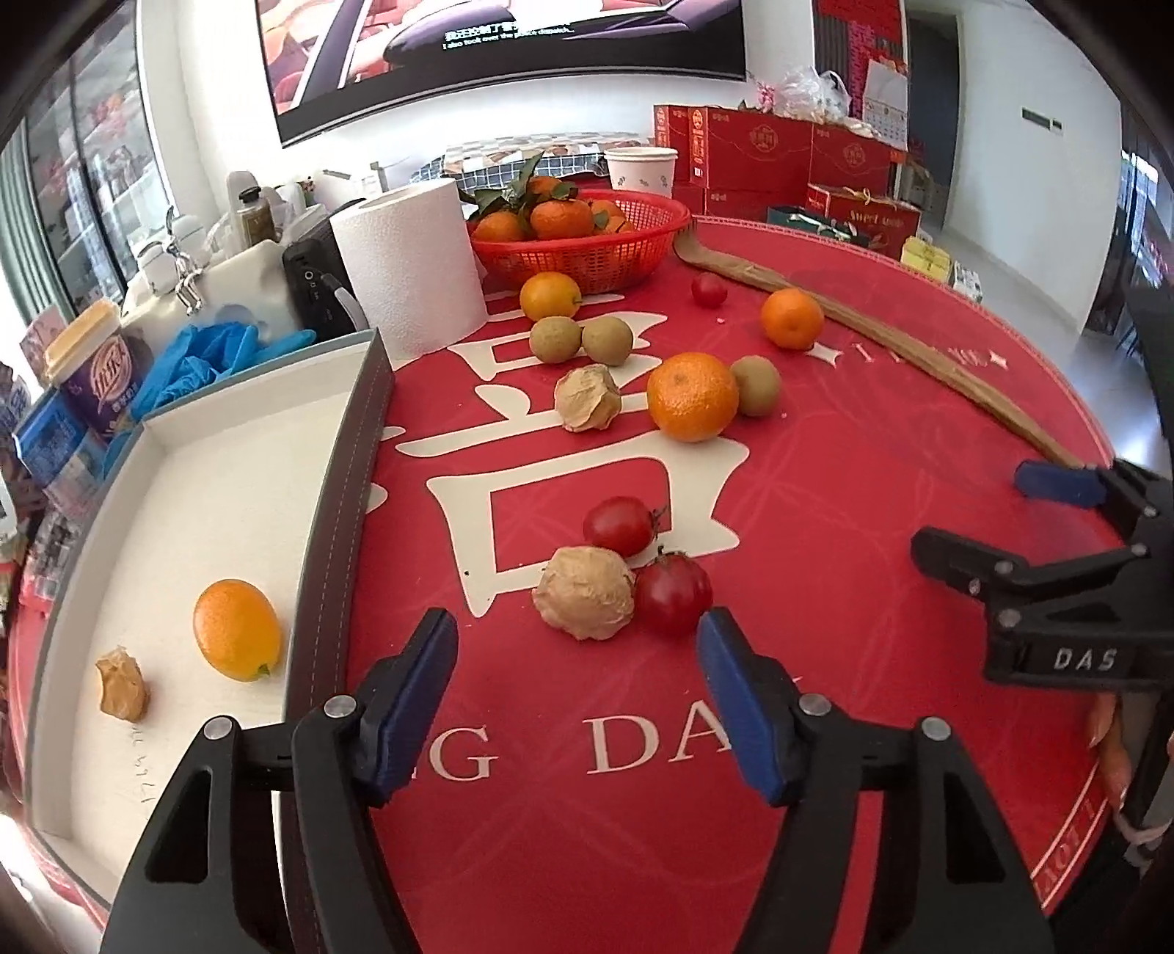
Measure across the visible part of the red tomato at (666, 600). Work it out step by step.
Real size ≈ 2.5 cm
Edges: (648, 627), (695, 560)
Size in pixels = √((695 - 648)² + (627 - 560)²) = 82 px
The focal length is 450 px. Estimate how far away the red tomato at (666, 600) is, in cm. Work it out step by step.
Distance from the camera = focal length · real size / size in pixels = 450 · 2.5 / 82 = 13.7 cm
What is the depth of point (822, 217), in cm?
104.1
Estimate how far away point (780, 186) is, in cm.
109.7
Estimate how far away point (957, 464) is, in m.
0.164
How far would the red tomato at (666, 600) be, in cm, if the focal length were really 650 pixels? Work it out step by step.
Distance from the camera = focal length · real size / size in pixels = 650 · 2.5 / 82 = 19.8 cm
